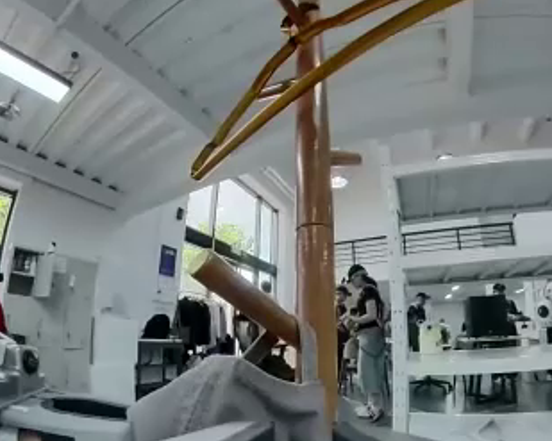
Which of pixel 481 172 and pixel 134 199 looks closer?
pixel 481 172

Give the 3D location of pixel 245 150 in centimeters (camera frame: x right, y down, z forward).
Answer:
(-28.1, -64.4, 255.0)

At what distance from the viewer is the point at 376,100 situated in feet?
6.637

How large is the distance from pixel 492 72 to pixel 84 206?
4.243 m

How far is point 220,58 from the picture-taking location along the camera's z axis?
1.884m

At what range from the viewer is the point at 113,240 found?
339.6 centimetres

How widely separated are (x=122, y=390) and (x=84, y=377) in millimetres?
499

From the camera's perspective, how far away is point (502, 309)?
215.8cm

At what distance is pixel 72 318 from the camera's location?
2.331 meters

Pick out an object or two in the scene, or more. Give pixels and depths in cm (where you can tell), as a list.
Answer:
- gold wire hanger [345,34]
- pole [313,195]: 22.7 cm

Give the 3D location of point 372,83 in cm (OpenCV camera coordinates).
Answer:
(69.8, -107.7, 196.5)

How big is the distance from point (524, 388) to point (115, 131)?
5.453 metres

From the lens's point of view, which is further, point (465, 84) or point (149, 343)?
point (149, 343)

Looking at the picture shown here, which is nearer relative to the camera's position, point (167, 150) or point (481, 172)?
point (481, 172)

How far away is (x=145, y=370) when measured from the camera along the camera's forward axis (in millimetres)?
2936

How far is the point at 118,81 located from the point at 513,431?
3118 millimetres

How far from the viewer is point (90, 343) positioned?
2.403m

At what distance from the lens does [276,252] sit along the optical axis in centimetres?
635.3
